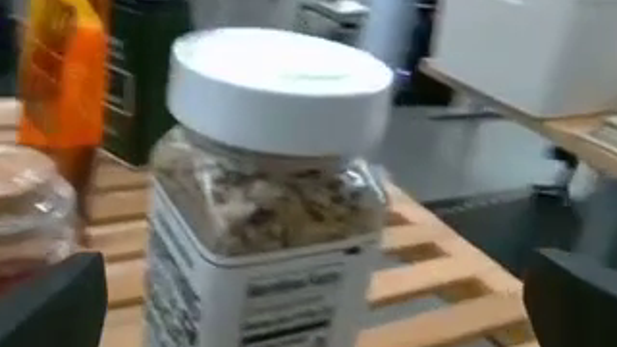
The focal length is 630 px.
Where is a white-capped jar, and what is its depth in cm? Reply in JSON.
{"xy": [268, 191], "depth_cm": 11.8}
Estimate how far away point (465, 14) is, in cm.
107.8
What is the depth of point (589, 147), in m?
0.926
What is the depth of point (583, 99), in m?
1.009
